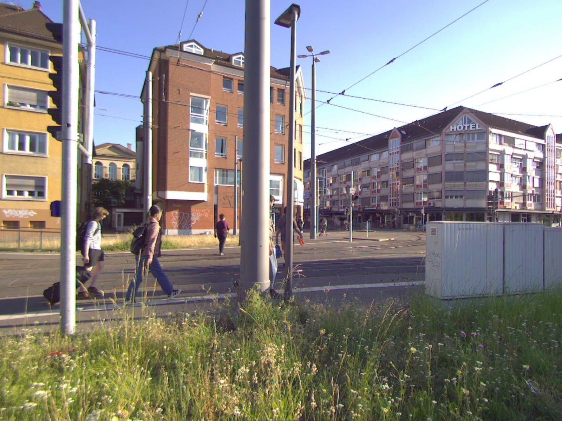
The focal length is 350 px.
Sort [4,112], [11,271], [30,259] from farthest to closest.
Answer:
[4,112], [30,259], [11,271]

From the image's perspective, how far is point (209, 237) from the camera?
850 inches

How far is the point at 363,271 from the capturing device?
8.88 meters

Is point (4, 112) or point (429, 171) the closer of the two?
point (4, 112)

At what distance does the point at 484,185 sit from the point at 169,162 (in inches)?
1903

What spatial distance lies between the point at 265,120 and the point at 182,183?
3063 centimetres

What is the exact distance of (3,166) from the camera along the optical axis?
2735 cm

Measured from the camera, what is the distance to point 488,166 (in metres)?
55.6

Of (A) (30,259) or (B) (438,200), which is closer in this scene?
(A) (30,259)

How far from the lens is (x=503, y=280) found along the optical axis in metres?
5.14

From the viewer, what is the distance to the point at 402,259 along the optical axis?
11.9 m

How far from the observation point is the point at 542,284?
5343mm

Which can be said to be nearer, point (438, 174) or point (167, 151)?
point (167, 151)

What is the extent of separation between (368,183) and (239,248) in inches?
2945

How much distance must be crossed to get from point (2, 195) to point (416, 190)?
57538mm

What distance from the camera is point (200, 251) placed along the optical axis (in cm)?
1424

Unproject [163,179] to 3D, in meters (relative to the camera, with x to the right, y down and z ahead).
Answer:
(-11.19, -2.82, 33.81)

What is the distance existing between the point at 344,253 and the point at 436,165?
51693 mm

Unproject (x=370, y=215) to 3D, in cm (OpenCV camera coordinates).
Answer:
(1980, 114, 7595)

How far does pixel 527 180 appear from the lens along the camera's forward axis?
2369 inches

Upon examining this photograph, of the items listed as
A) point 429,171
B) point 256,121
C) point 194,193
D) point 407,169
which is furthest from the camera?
point 407,169

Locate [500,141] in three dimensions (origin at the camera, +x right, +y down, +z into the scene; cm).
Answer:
(3690, -1125, 5647)

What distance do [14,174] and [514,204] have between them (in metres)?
68.9
